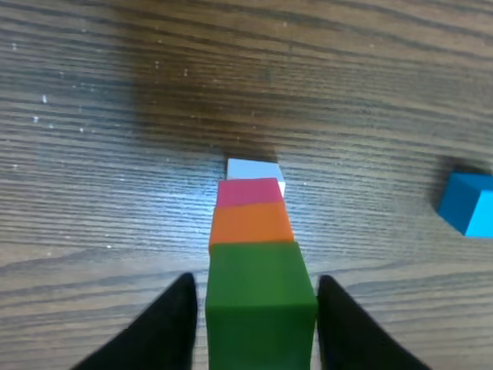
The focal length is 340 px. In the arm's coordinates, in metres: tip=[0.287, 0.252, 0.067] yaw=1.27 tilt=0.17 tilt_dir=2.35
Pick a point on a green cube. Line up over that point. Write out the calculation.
Green cube: pixel (261, 301)
Spot straight below the gripper: (259, 291)
Offset right in the image ≈ -0.001 m
Offset up in the image ≈ 0.011 m, after correcting for the viewing angle (in raw pixels, the point is below the landing spot)
Image right, in the arm's axes = (cos(yaw), sin(yaw)) = (cos(1.27), sin(1.27)) = (0.296, 0.955)
Image up, in the arm's axes = (-sin(yaw), cos(yaw)) = (-0.955, 0.296)
Move = offset right · image right + offset up · image up = -0.001 · (0.296, 0.955) + 0.011 · (-0.955, 0.296) = (-0.011, 0.002) m
Target = tip + move = (0.287, 0.252) + (-0.011, 0.002) = (0.276, 0.254) m
Distance to move = √((-0.011)² + 0.002²) = 0.011 m
Already lined up (within 0.02 m)? 0.011 < 0.02, so yes
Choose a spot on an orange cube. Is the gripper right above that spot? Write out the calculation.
Orange cube: pixel (254, 222)
Spot straight below the gripper: (259, 291)
Offset right in the image ≈ -0.001 m
Offset up in the image ≈ 0.014 m
Image right, in the arm's axes = (cos(yaw), sin(yaw)) = (cos(1.27), sin(1.27)) = (0.296, 0.955)
Image up, in the arm's axes = (-sin(yaw), cos(yaw)) = (-0.955, 0.296)
Move = offset right · image right + offset up · image up = -0.001 · (0.296, 0.955) + 0.014 · (-0.955, 0.296) = (-0.014, 0.003) m
Target = tip + move = (0.287, 0.252) + (-0.014, 0.003) = (0.273, 0.255) m
Distance to move = √((-0.014)² + 0.003²) = 0.014 m
Lined up (within 0.02 m)? 0.014 < 0.02, so yes
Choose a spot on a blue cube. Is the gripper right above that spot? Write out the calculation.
Blue cube: pixel (484, 204)
Spot straight below the gripper: (259, 291)
Offset right in the image ≈ 0.112 m
Offset up in the image ≈ 0.002 m
Image right, in the arm's axes = (cos(yaw), sin(yaw)) = (cos(1.27), sin(1.27)) = (0.296, 0.955)
Image up, in the arm's axes = (-sin(yaw), cos(yaw)) = (-0.955, 0.296)
Move = offset right · image right + offset up · image up = 0.112 · (0.296, 0.955) + 0.002 · (-0.955, 0.296) = (0.031, 0.108) m
Target = tip + move = (0.287, 0.252) + (0.031, 0.108) = (0.318, 0.360) m
Distance to move = √(0.031² + 0.108²) = 0.112 m
Lined up (within 0.02 m)? 0.112 ≥ 0.02, so no
